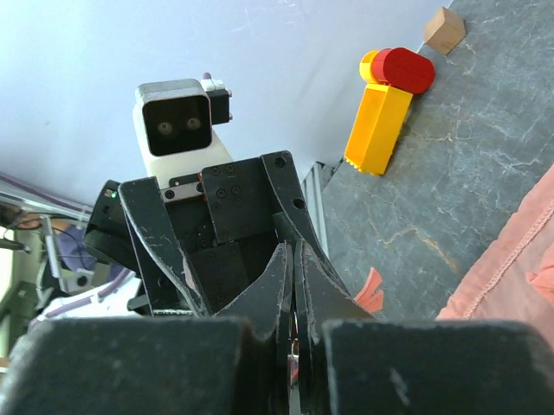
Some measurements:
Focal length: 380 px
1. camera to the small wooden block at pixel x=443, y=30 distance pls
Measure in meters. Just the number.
0.374
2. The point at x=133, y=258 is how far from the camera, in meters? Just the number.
0.312
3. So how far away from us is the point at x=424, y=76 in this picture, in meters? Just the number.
0.400
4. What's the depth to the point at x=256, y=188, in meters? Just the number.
0.250
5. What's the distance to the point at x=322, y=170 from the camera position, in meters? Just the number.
0.654
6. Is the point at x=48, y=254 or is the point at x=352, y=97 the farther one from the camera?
point at x=48, y=254
